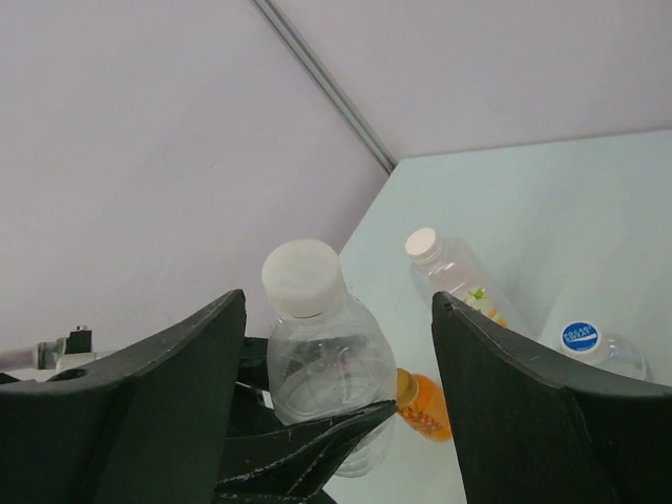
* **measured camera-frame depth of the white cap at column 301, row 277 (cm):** 16.6
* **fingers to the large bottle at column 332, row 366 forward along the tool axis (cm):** 1.2
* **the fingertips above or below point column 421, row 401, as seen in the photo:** above
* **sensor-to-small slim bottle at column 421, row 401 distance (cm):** 48.9
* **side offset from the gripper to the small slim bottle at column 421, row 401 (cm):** 9.8 right
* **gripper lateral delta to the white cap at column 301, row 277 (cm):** 1.4 left
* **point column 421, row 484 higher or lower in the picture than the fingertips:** lower
